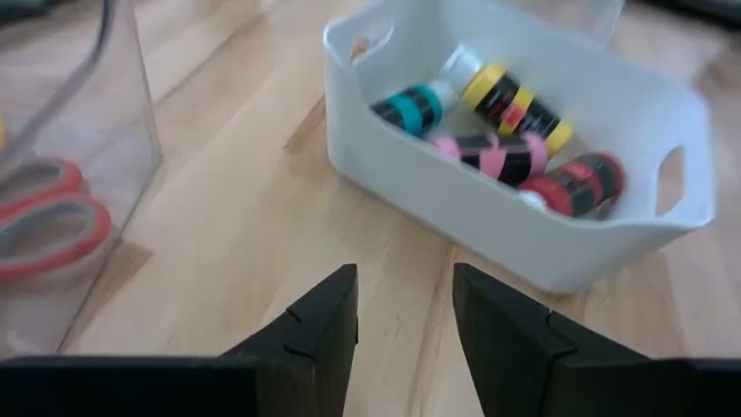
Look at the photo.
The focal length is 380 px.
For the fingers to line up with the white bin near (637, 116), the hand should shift 6 in to the right.
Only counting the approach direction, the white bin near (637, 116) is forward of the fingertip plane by 6 in.
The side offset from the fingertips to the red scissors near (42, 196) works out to 7 in to the left.
